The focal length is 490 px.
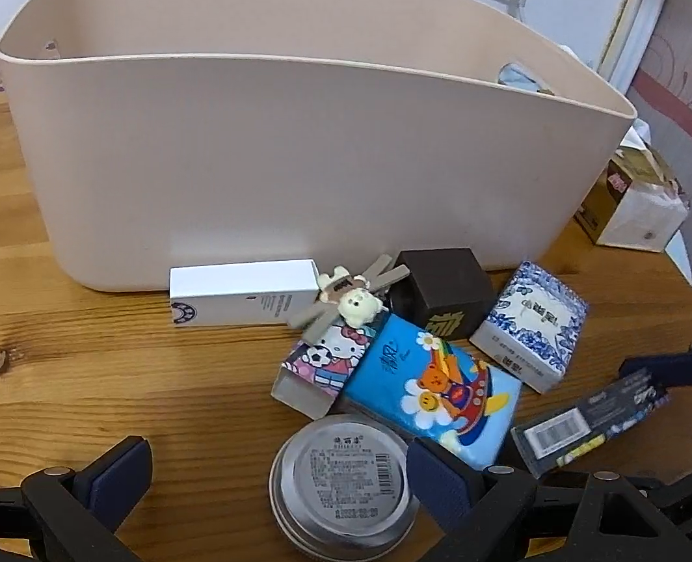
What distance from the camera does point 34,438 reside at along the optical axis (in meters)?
0.150

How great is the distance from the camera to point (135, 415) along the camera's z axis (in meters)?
0.169

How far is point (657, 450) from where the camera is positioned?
0.215m

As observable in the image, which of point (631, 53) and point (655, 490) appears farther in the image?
point (631, 53)

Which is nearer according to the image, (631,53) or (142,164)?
(142,164)

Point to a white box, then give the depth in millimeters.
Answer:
[243,293], 186 millimeters

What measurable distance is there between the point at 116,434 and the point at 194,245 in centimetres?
8.0

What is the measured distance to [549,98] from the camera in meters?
0.169

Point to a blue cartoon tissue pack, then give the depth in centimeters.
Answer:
(438, 400), 18.0 centimeters

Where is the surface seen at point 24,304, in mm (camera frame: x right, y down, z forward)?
(-149, 8, 190)

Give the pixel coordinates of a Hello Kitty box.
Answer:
(315, 367)

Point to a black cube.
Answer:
[438,293]

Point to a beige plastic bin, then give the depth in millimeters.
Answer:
(282, 175), 168 millimeters

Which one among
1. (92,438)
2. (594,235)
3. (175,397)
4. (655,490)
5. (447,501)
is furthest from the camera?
(594,235)

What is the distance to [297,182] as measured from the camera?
17.2 cm

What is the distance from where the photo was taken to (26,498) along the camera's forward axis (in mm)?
73

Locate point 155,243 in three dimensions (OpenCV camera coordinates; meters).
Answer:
(-0.074, -0.016, 0.179)

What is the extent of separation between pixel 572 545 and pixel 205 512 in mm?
128

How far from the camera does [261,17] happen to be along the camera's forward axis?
0.981 feet

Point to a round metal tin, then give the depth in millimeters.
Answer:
[342,488], 148 millimeters

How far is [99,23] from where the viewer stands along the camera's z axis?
0.252 meters

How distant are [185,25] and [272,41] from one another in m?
0.063

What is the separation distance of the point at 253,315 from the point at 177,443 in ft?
0.205
